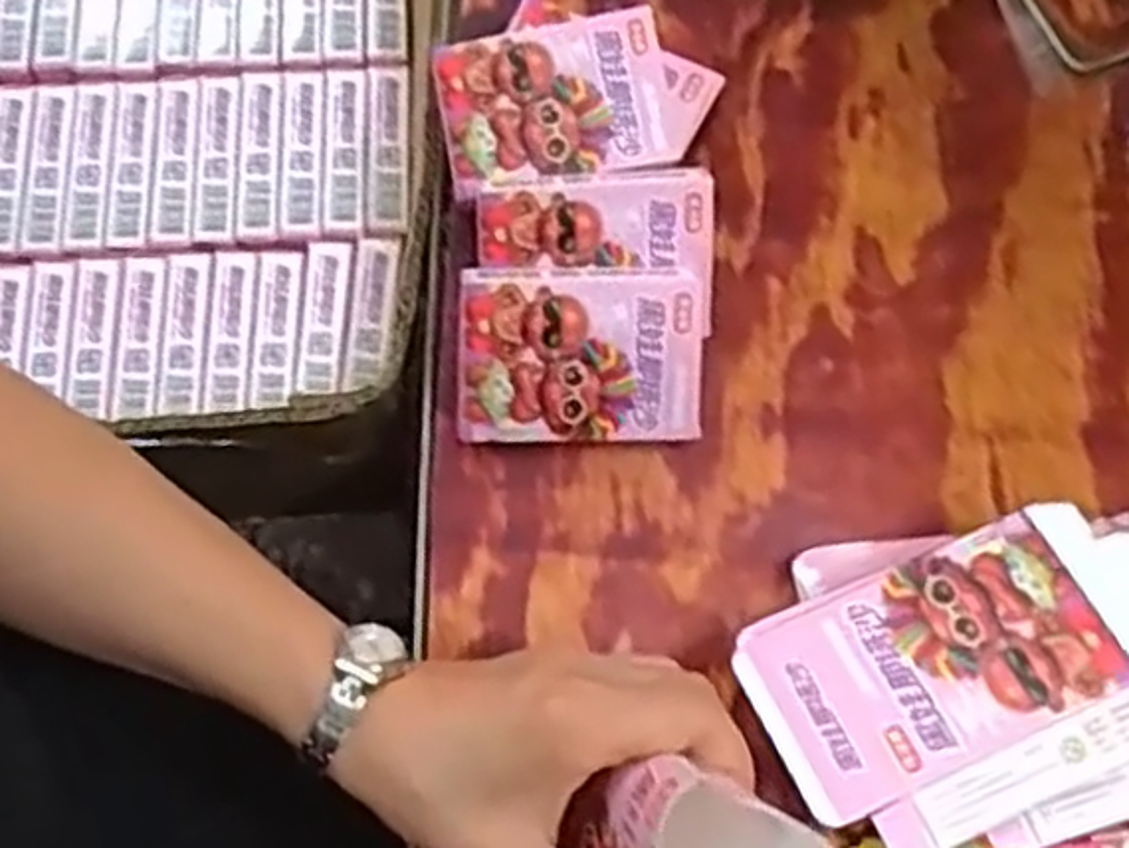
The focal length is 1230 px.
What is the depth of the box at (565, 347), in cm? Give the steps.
Edges: (456, 356), (703, 356)
Physical size ~ 9.6 cm
Apparent size = 703 - 456 = 247 px
Depth = focal length * physical size / apparent size = 1230 * 9.6 / 247 = 47.8 cm
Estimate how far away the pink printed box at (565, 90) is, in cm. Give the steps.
Edges: (441, 121), (663, 84)
Physical size ~ 9.3 cm
Apparent size = sqrt((663 - 441)**2 + (121 - 84)**2) = 225 px
Depth = focal length * physical size / apparent size = 1230 * 9.3 / 225 = 50.8 cm
